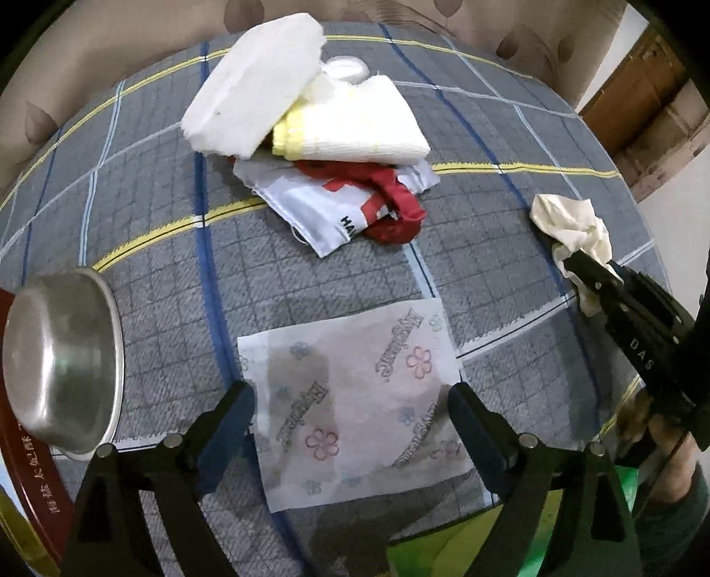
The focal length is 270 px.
1. Need depth of point (417, 307) from the camera. Reply in plain English.
The camera sees point (417, 307) at a depth of 129 mm.
2. Need depth of point (246, 405) from the camera. Reply in plain English.
The camera sees point (246, 405) at a depth of 95 mm.
3. Need depth of point (409, 475) from the camera. Reply in plain English.
The camera sees point (409, 475) at a depth of 107 mm.
4. Need depth of point (424, 366) from the camera. Reply in plain English.
The camera sees point (424, 366) at a depth of 120 mm.
5. Need depth of point (255, 439) from the camera. Reply in plain English.
The camera sees point (255, 439) at a depth of 103 mm.
6. Need depth of point (483, 121) from the camera. Reply in plain English.
The camera sees point (483, 121) at a depth of 183 mm.
7. Tell me the distance from the viewpoint to point (467, 118). Reply in plain English.
Point (467, 118) has a depth from the camera of 180 mm.
